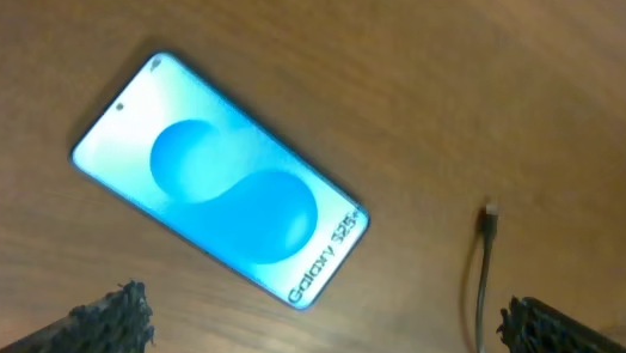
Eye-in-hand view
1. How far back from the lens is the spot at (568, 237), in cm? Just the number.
31.9
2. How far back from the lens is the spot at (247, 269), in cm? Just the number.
23.1
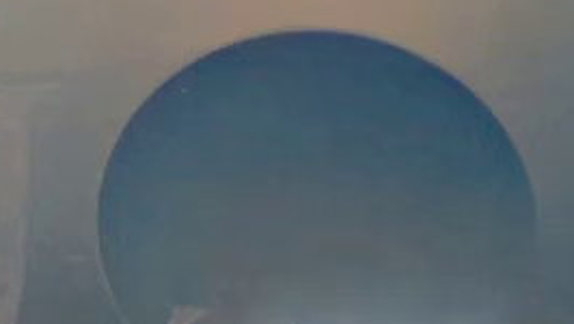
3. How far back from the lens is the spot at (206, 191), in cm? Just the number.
7.6
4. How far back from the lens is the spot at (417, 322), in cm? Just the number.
7.8
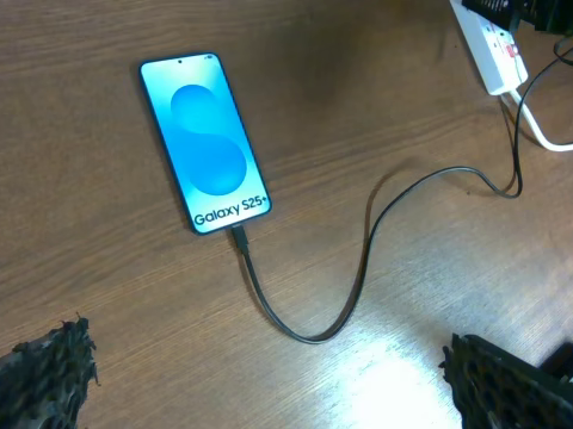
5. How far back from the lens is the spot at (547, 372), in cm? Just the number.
47.6
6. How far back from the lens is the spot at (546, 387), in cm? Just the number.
6.9
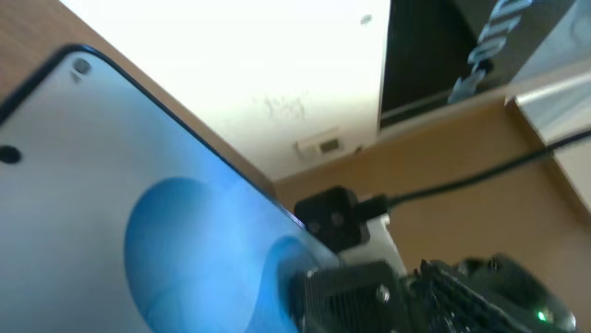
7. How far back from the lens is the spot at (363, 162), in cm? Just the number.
93.7
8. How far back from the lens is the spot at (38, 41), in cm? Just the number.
27.4
